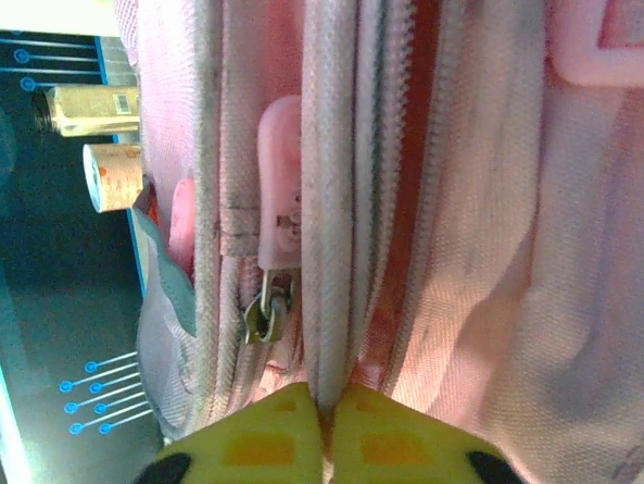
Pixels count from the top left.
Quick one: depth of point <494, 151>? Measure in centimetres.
7.9
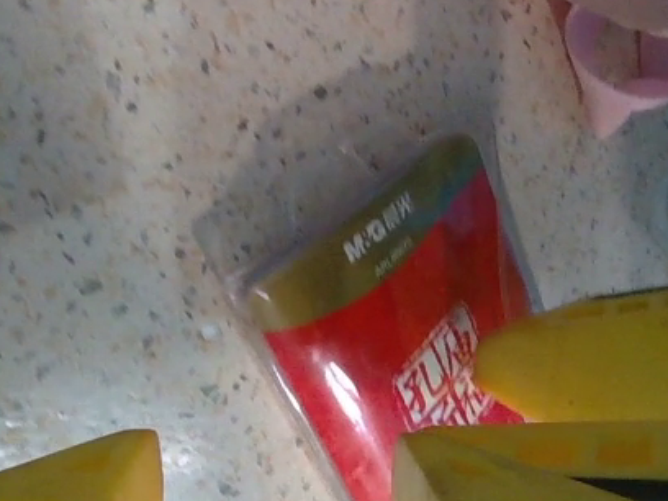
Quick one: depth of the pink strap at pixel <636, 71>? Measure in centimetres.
23.1
